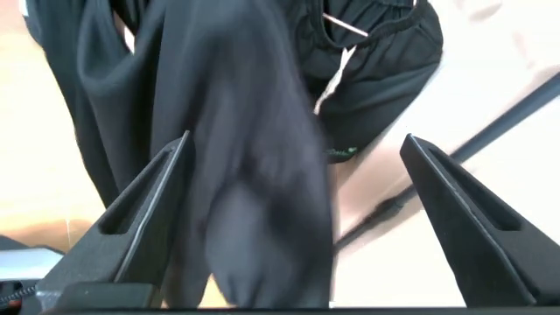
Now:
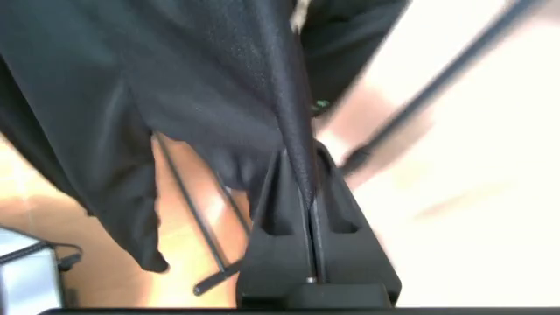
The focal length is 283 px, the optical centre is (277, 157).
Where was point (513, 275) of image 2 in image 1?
out of view
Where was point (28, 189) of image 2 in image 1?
[72, 213]
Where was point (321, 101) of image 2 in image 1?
[352, 148]
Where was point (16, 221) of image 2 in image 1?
[58, 243]
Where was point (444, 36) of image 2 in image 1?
[470, 99]
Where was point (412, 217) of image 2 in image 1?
[439, 265]
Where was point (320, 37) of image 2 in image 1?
[354, 94]
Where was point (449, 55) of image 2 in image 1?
[475, 115]
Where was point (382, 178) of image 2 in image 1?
[409, 225]
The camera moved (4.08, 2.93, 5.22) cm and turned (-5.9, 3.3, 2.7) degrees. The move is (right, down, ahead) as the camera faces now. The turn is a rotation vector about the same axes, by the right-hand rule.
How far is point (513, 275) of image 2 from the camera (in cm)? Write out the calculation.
Match in image 1: out of view, so can't triangulate
Depth ≈ 49.6 cm
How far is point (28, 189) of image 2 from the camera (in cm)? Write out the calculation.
Match in image 1: (72, 213)
Lens distortion: small
Without the rotation = (72, 213) rotated by (5.9, -3.3, -2.7) degrees = (52, 195)
Disparity in x = 52 − 28 = 24 px
Pixels from centre = 52 − 277 = -225 px
Depth = (focal length × move right − pixels from centre × move ahead) ÷ disparity = (283 × 4.08 − (-225) × 5.22) ÷ 24 = (1154.64 − (-1174.5)) ÷ 24 = 2329.14 ÷ 24 = 97.0 cm
